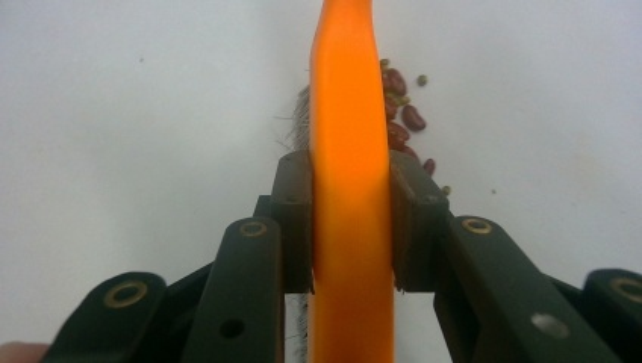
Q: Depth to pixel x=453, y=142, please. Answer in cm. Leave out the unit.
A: 16.4
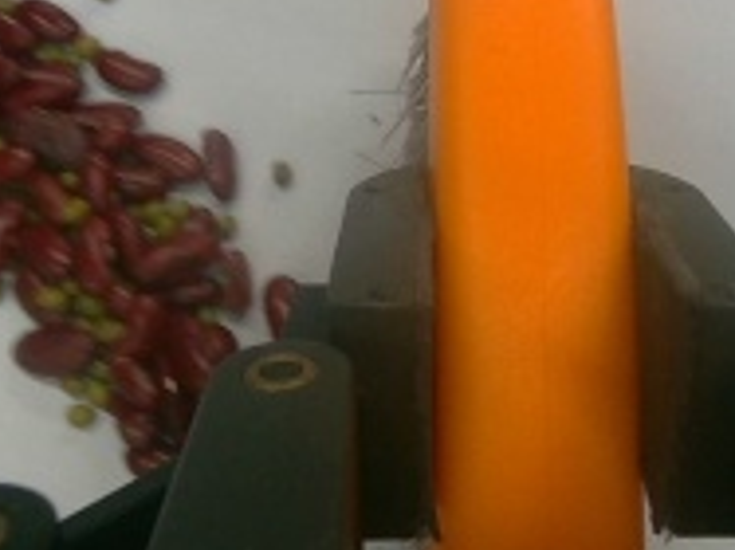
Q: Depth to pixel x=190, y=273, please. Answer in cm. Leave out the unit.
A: 16.8
